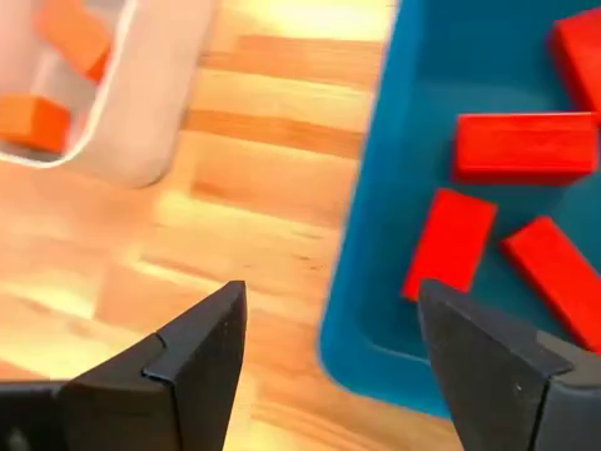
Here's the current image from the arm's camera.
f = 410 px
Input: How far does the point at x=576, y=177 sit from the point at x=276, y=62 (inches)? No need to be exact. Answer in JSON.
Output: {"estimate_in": 7}
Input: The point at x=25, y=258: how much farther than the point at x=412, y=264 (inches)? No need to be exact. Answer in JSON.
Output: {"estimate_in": 3}
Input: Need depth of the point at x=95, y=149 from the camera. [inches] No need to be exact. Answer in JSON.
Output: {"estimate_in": 8}
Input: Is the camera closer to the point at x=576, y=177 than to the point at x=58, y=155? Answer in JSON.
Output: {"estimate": true}
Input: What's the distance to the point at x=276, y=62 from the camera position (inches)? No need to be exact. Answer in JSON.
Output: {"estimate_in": 10}
